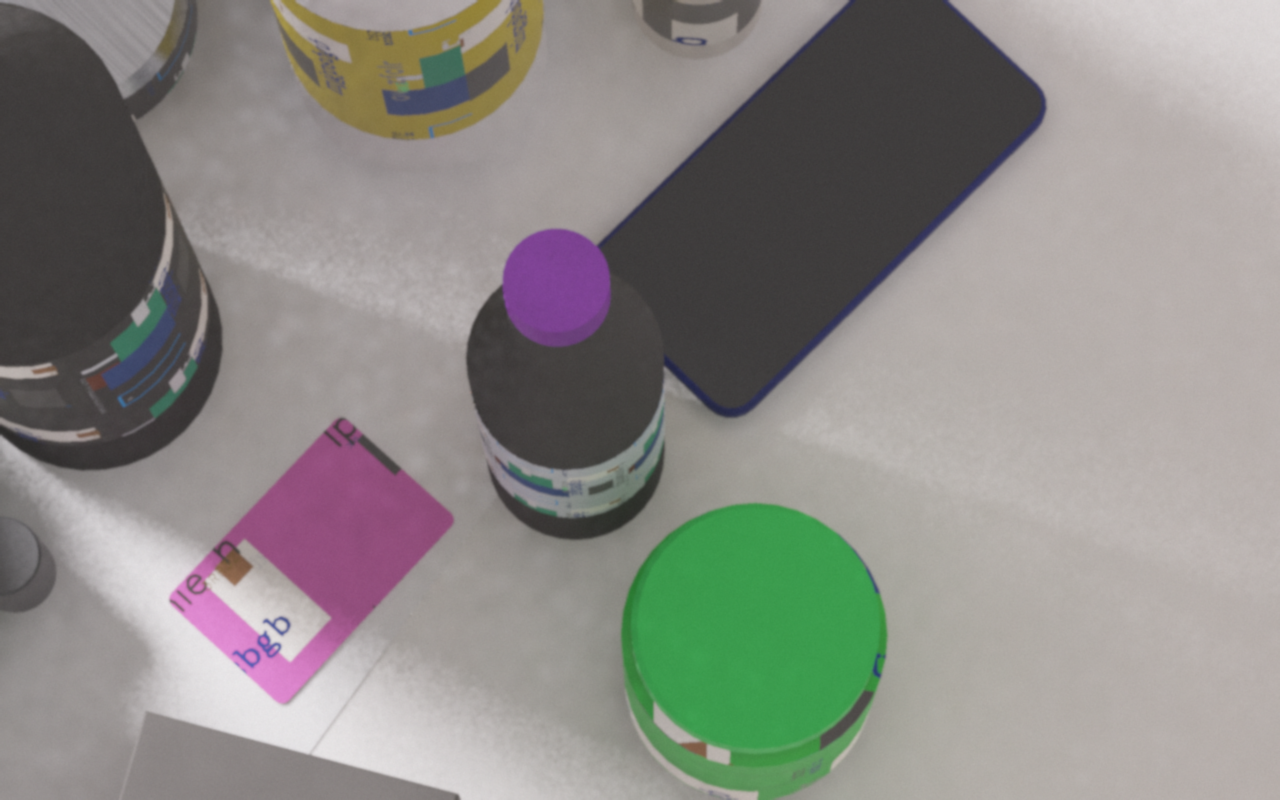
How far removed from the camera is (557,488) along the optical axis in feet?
4.01

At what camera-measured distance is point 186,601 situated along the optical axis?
1.30 meters

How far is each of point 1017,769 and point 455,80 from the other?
0.29 meters

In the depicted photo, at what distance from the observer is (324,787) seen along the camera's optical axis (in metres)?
1.22

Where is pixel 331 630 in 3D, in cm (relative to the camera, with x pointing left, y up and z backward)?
(10.3, -7.7, -129.9)

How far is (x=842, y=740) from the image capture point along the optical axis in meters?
1.22

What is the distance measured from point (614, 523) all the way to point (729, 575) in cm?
11.1

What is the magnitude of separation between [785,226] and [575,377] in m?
0.20

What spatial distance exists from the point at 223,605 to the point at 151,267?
176mm

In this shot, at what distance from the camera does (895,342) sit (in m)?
1.32

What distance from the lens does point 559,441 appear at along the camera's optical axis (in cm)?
116.5

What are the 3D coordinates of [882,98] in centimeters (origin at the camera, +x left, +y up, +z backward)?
(-8.3, 10.3, -133.1)

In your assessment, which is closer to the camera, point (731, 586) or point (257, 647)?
point (731, 586)

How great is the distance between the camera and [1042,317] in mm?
1322

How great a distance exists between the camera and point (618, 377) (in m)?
1.15

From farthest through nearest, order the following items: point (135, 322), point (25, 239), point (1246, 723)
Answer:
point (1246, 723) > point (135, 322) > point (25, 239)

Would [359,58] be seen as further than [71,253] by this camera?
Yes

